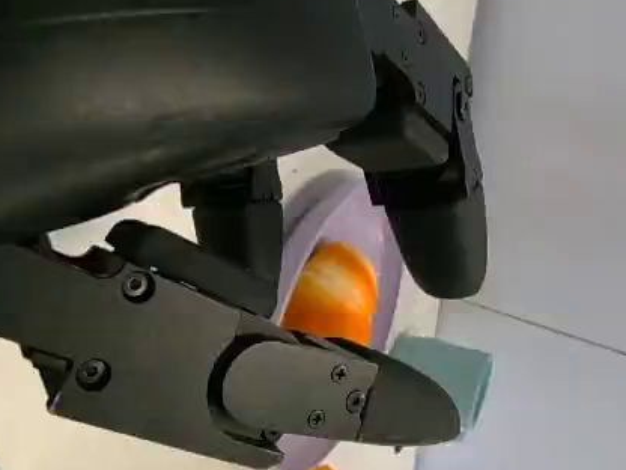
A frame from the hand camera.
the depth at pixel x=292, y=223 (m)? ~0.356 m
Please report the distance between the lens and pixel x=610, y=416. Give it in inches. ~26.0 in
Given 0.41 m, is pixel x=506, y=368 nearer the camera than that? no
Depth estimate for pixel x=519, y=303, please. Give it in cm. ~68.2 cm
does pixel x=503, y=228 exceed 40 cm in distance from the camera yes
